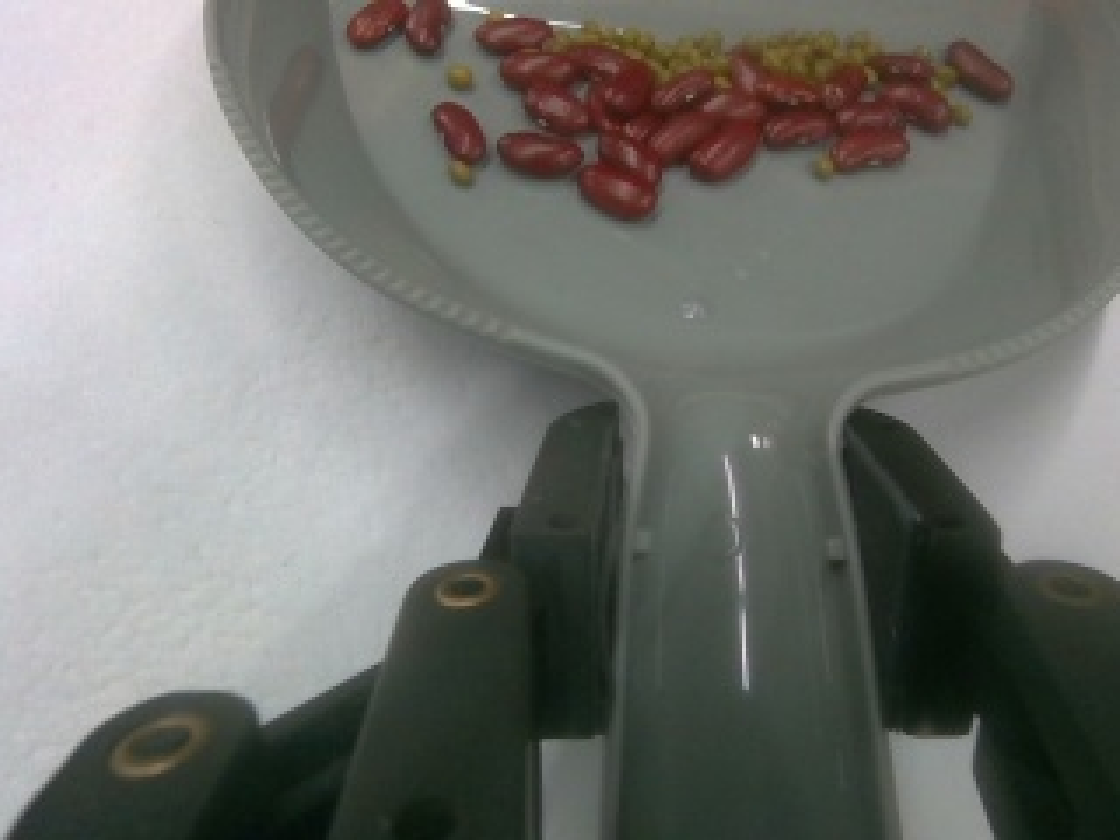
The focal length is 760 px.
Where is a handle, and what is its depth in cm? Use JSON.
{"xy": [747, 726], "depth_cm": 7.7}
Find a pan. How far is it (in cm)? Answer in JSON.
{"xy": [803, 292], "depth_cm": 15.7}
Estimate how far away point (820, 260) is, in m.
0.163
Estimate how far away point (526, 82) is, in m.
0.172
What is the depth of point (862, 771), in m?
0.074
